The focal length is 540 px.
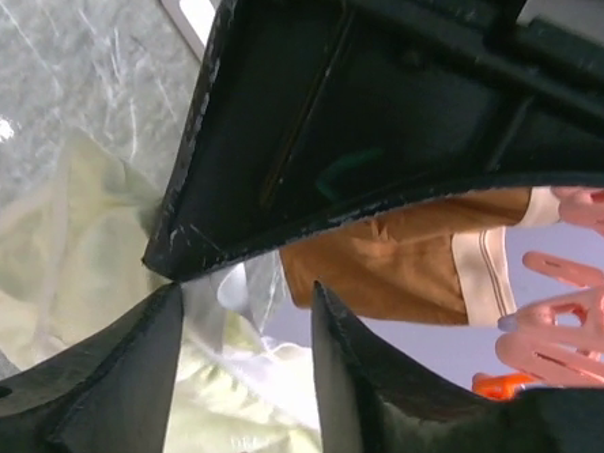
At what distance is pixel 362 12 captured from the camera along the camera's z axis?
106mm

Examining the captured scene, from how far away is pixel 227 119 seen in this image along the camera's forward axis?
4.85 inches

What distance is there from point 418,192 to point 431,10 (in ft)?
0.120

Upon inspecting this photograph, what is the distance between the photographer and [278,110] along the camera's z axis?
0.120 metres

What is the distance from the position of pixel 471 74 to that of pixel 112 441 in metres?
0.095

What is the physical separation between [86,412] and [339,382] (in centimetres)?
4.3

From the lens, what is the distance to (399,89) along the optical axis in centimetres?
11.4

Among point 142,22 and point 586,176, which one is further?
point 142,22

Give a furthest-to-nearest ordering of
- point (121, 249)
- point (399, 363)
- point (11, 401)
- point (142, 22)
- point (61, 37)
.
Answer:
1. point (142, 22)
2. point (61, 37)
3. point (121, 249)
4. point (399, 363)
5. point (11, 401)

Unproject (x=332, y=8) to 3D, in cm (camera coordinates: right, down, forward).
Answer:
(0.6, -4.5, 11.0)

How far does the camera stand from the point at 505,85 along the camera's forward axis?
0.107 meters

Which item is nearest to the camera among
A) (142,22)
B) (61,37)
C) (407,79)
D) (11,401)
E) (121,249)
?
(11,401)

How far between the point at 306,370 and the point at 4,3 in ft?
0.950

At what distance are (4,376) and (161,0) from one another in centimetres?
31.6

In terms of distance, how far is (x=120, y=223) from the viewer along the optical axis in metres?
0.164

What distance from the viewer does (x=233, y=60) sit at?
0.117 metres

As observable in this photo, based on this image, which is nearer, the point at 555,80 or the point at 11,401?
the point at 11,401

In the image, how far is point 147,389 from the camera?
0.103 m

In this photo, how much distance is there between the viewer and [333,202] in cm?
12.5

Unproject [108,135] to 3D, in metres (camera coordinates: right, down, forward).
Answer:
(-0.153, -0.072, 0.412)

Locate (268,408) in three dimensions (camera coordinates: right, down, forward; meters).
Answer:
(-0.012, 0.067, 0.195)

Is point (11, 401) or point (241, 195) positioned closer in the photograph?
point (11, 401)

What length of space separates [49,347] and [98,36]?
0.914 feet
